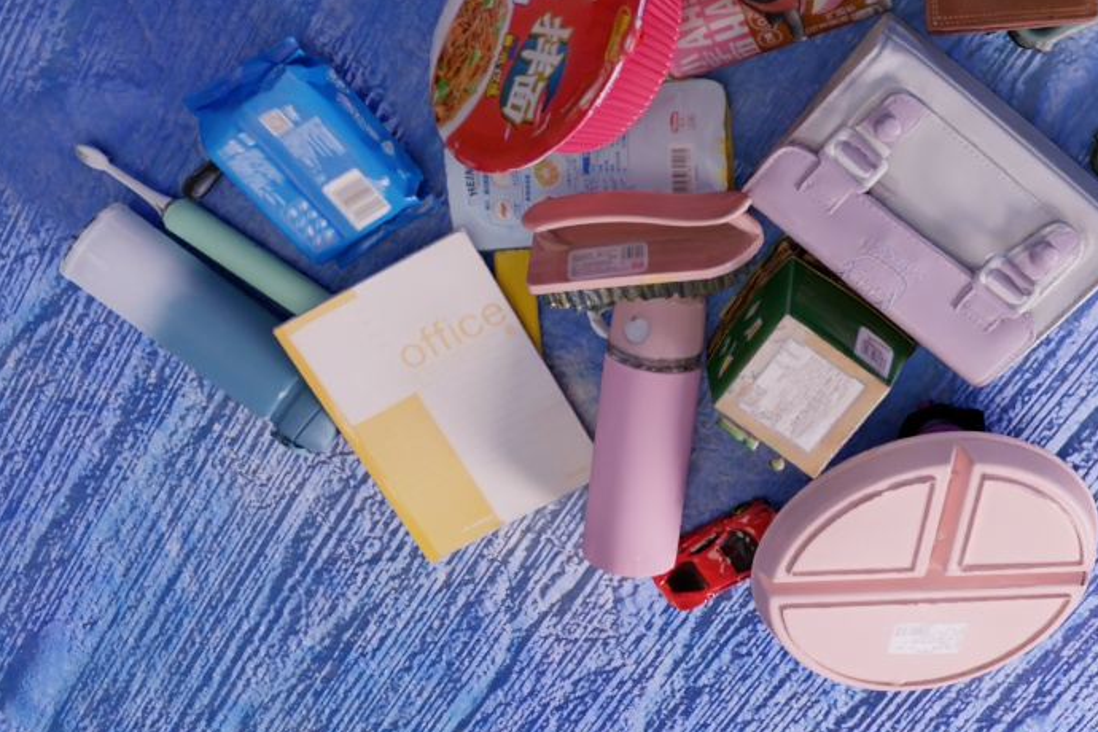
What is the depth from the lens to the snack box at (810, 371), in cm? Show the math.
Opposite edges: (852, 292), (737, 439)
Real size across the line of sight ≈ 11.8 cm
Apparent size = √((852 − 737)² + (439 − 292)²) = 187 px
Focal length ≈ 1460 px
Distance = focal length × real size / apparent size = 1460 × 11.8 / 187 = 92.1 cm
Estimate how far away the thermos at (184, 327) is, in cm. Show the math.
Opposite edges: (76, 237), (338, 435)
Real size across the line of sight ≈ 22.7 cm
Apparent size = √((338 − 76)² + (435 − 237)²) = 328 px
Distance = focal length × real size / apparent size = 1460 × 22.7 / 328 = 101.0 cm
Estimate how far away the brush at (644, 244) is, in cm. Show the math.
Opposite edges: (529, 259), (764, 238)
Real size across the line of sight ≈ 14.5 cm
Apparent size = √((764 − 529)² + (259 − 238)²) = 236 px
Distance = focal length × real size / apparent size = 1460 × 14.5 / 236 = 89.7 cm
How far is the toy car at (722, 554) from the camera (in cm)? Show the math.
Opposite edges: (654, 579), (776, 511)
Real size across the line of sight ≈ 9.7 cm
Apparent size = √((776 − 654)² + (579 − 511)²) = 140 px
Distance = focal length × real size / apparent size = 1460 × 9.7 / 140 = 101.2 cm
